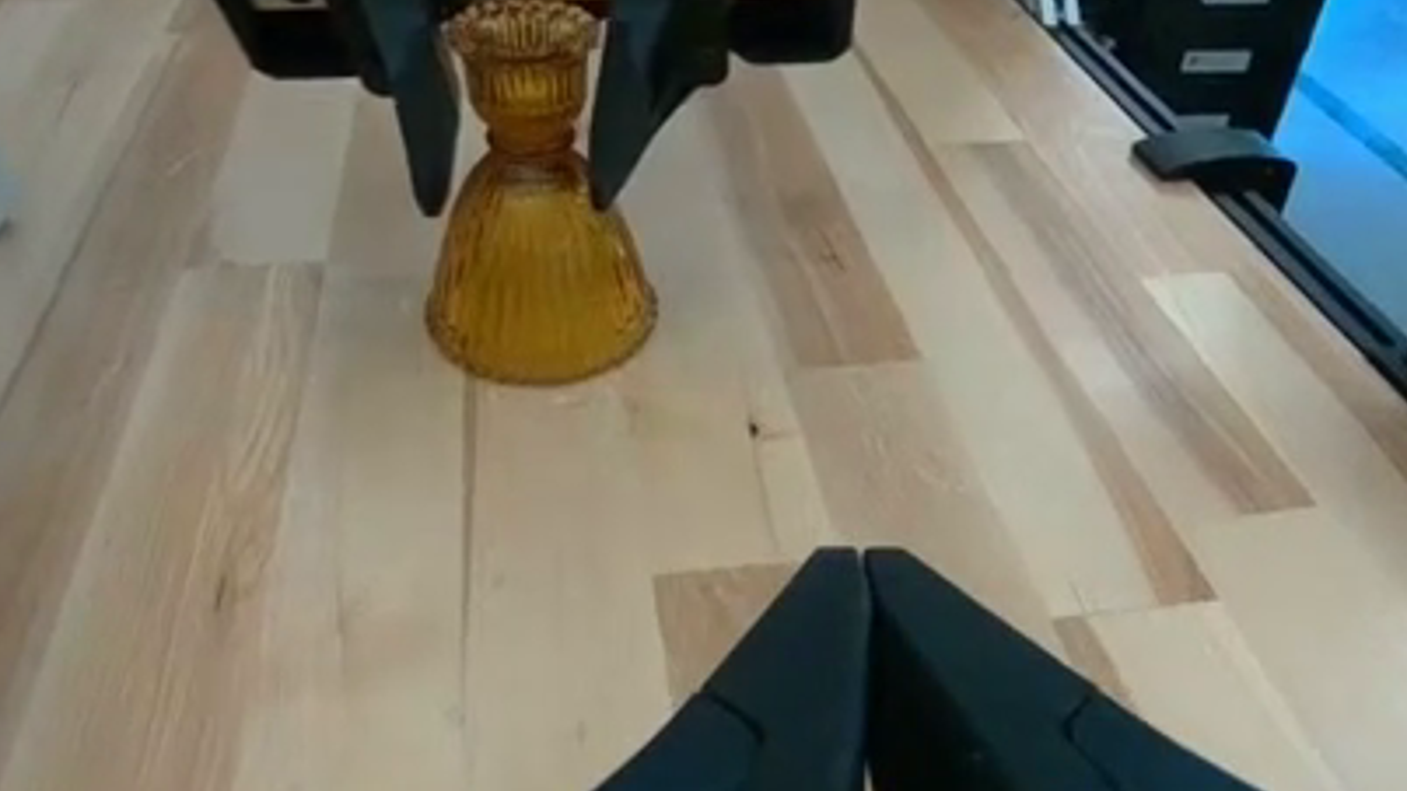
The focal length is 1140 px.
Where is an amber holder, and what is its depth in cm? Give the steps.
Pixel: (540, 295)
Opposite edges: (542, 1), (542, 383)
Apparent size = 383 − 1 = 382 px
Real size ≈ 10.8 cm
Distance = focal length × real size / apparent size = 1140 × 10.8 / 382 = 32.2 cm
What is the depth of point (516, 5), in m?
0.30
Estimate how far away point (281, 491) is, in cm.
30.3
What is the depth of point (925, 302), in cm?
39.3
